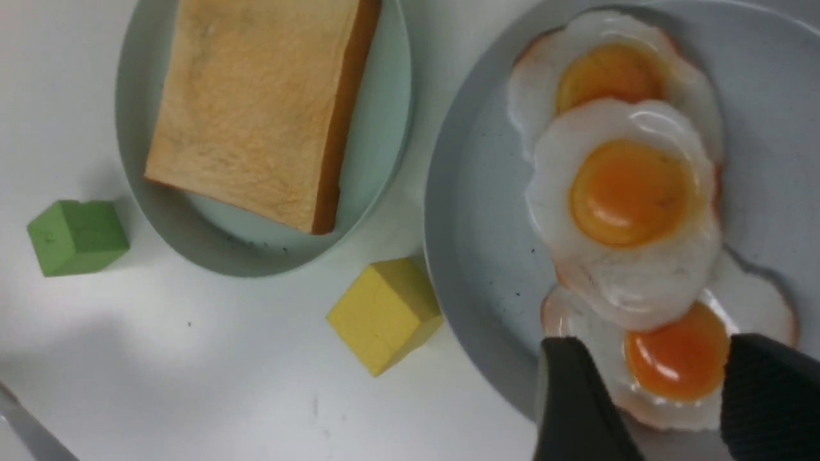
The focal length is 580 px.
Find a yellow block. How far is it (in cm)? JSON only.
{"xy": [385, 317], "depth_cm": 24.4}
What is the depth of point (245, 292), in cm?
32.1
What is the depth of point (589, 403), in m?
0.086
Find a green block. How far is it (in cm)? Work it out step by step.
Location: (75, 232)
Edge pixels: (65, 200), (90, 272)
Size in the image = √((90 − 65)² + (272 − 200)²) = 76 px
Actual size ≈ 4.6 cm
Depth = focal length × actual size ÷ size in the image = 580 × 4.6 ÷ 76 = 35.1 cm
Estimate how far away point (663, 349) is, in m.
0.220
